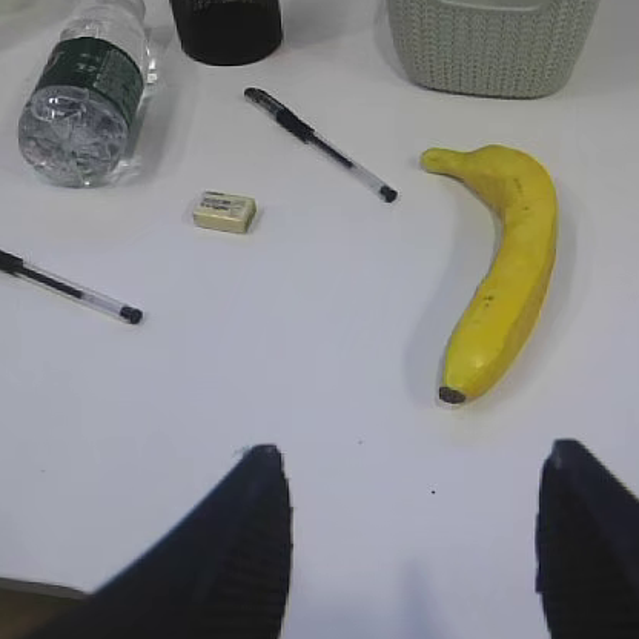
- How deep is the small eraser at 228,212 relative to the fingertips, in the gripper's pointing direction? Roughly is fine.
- Roughly 34cm.
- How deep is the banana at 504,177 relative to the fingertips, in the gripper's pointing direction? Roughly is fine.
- Roughly 34cm.
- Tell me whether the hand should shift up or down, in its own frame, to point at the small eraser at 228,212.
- Shift down.
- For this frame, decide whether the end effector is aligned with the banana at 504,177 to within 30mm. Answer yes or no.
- No.
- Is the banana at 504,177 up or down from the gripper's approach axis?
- Move the gripper down.
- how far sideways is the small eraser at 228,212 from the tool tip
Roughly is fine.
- Maybe 10cm to the left.
